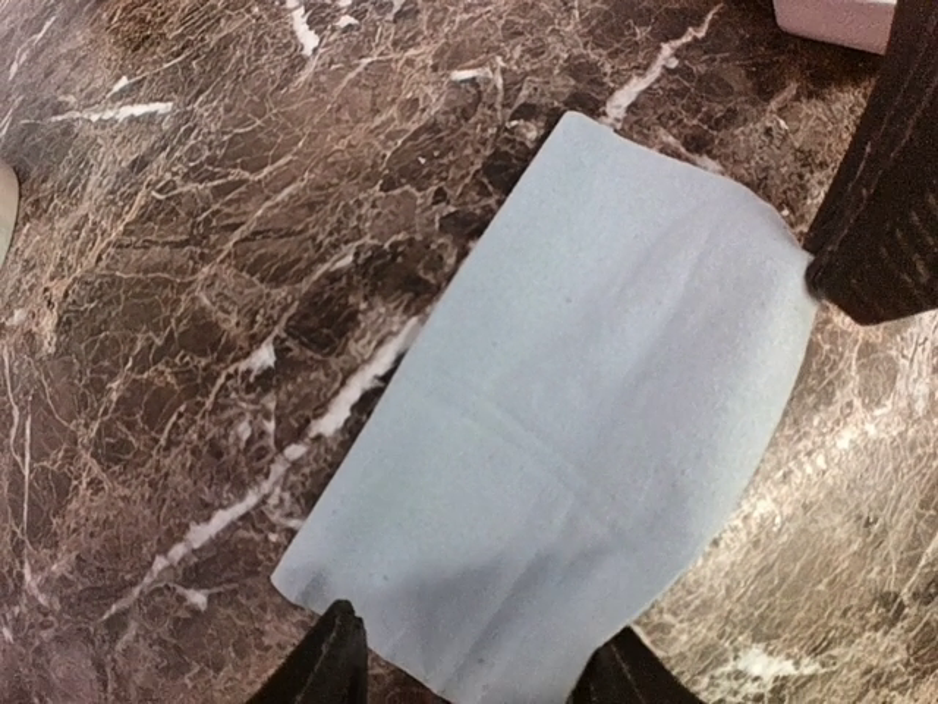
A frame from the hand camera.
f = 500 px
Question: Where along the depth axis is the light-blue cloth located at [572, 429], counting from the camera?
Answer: 106mm.

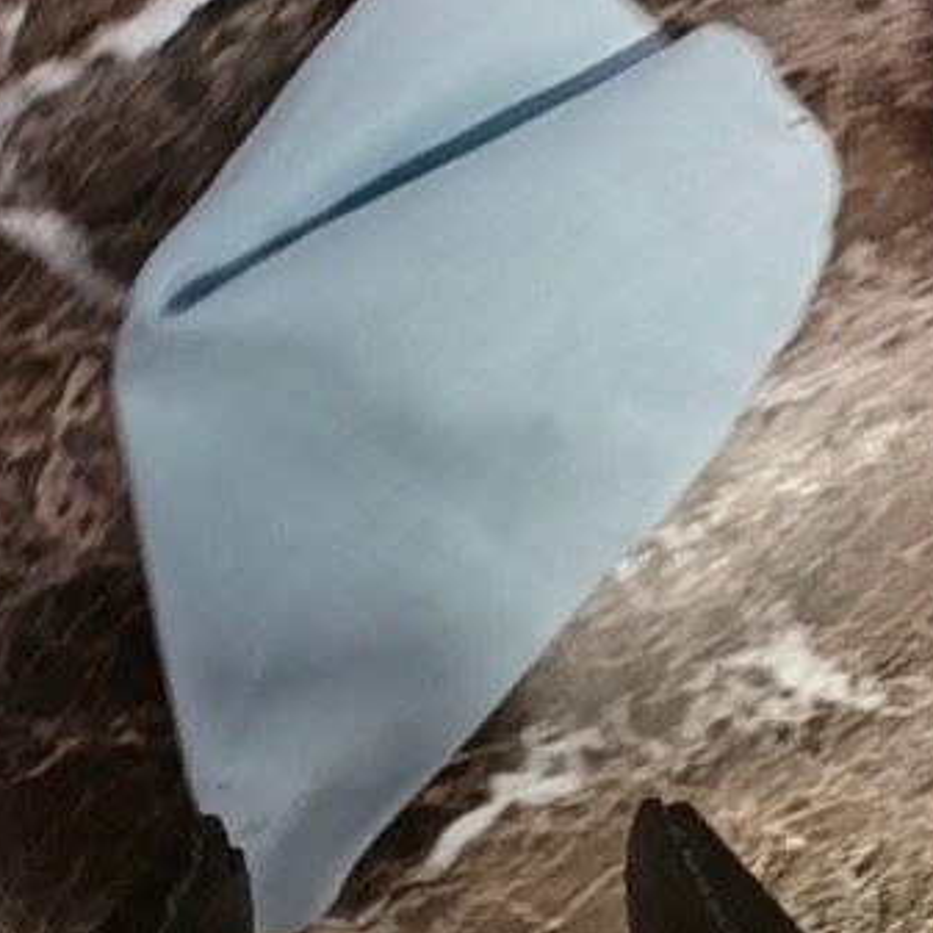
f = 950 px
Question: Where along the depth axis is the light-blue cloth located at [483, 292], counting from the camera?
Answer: 113mm.

